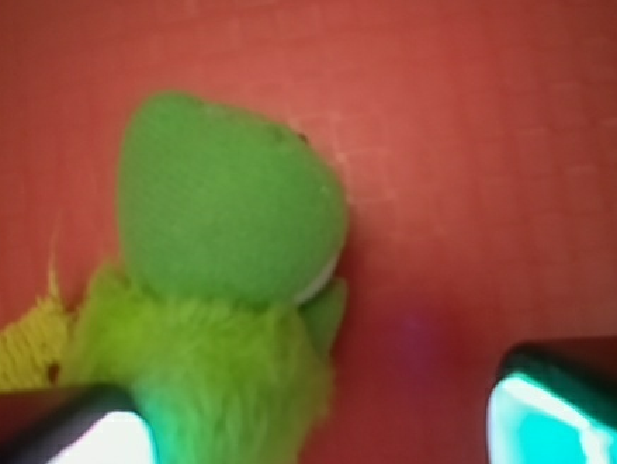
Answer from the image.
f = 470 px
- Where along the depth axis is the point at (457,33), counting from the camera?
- The point at (457,33) sits about 3.7 inches away.
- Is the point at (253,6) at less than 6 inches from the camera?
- yes
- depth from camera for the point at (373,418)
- 3.6 inches.
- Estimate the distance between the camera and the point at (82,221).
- Approximately 3.9 inches.
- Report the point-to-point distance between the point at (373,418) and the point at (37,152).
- It's about 3.6 inches.
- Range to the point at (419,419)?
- Estimated at 3.6 inches.
